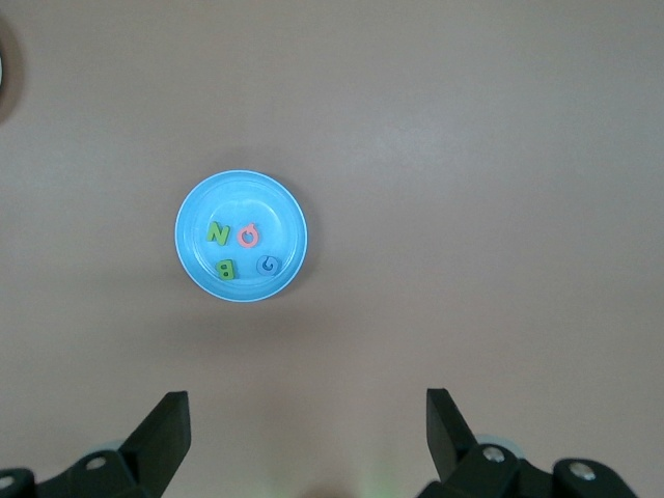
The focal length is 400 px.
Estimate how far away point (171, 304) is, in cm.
63.9
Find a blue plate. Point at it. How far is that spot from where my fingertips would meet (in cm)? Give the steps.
Where the fingertips would meet: at (307, 396), depth ≈ 16.4 cm
Blue plate: at (241, 225), depth ≈ 61.7 cm
Ahead = object depth - fingertip depth = 61.7 - 16.4 = 45.3 cm
Right of the fingertips ≈ -13.2 cm
Down from the fingertips ≈ -9.8 cm
Distance = sqrt(ahead^2 + right^2 + down^2) = sqrt(45.3^2 + (-13.2)^2 + (-9.8)^2) = 48.2 cm
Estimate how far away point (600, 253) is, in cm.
62.1
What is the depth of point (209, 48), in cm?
58.7
